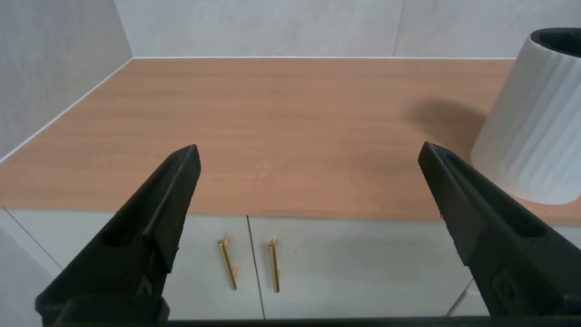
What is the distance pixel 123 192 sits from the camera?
43.6 cm

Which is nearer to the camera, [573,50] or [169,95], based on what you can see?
[573,50]

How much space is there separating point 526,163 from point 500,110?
8.1cm

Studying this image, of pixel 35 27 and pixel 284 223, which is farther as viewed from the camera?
pixel 35 27

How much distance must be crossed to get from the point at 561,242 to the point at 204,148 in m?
0.48

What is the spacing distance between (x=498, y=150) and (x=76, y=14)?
88.5cm

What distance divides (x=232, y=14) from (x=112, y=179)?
556 millimetres

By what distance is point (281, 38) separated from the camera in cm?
82.8

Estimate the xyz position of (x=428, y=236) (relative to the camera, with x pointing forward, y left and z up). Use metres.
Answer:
(0.448, -0.214, -0.108)

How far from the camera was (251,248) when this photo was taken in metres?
0.47

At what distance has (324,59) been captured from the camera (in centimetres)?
85.0

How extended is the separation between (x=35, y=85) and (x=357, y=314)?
0.83m

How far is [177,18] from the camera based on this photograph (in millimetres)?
795

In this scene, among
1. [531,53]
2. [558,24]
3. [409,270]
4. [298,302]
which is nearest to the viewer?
[531,53]

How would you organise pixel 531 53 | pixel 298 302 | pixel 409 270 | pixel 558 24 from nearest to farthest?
pixel 531 53
pixel 409 270
pixel 298 302
pixel 558 24

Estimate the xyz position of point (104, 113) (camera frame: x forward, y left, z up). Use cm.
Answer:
(61.5, 39.2, 11.2)

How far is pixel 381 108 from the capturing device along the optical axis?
0.62m

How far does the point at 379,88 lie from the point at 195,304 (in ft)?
2.17

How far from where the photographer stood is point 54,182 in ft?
1.49

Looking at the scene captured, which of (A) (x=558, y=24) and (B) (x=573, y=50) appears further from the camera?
(A) (x=558, y=24)

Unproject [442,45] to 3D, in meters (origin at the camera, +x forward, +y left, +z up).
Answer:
(0.831, -0.437, 0.346)

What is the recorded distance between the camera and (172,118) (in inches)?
23.46

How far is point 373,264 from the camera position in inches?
20.19
